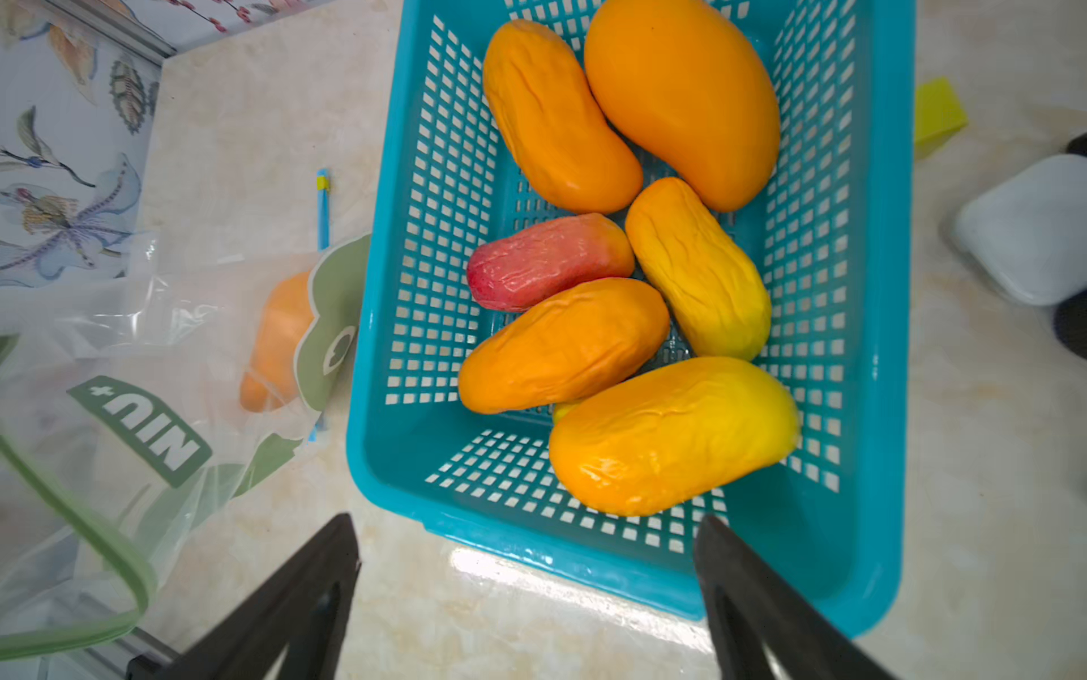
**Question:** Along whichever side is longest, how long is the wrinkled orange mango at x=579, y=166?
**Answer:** 14.2 centimeters

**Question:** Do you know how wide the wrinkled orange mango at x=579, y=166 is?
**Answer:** 6.3 centimeters

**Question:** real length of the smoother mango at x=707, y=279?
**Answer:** 11.1 centimeters

